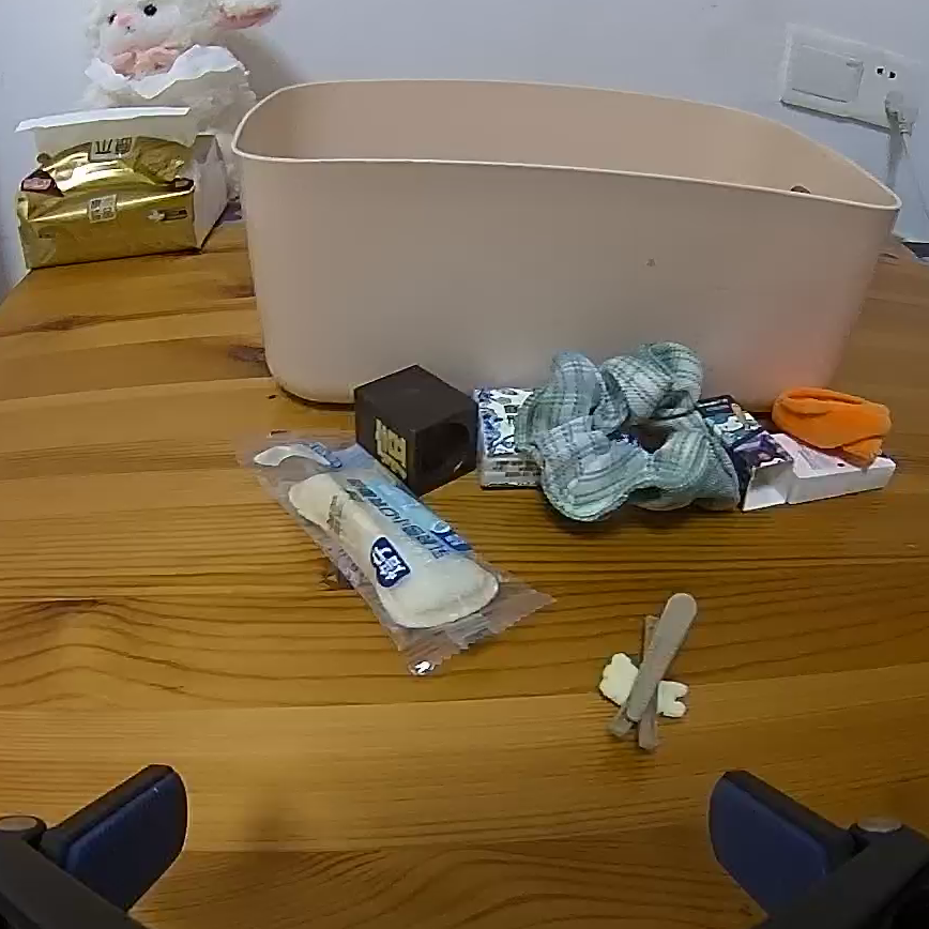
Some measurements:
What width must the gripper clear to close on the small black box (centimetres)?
4.6
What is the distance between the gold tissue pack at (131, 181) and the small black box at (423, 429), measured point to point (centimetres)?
34.3
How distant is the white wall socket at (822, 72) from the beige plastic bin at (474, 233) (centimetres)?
63.4
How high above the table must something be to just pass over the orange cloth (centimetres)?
4.1
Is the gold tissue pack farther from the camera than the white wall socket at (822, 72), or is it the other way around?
white wall socket
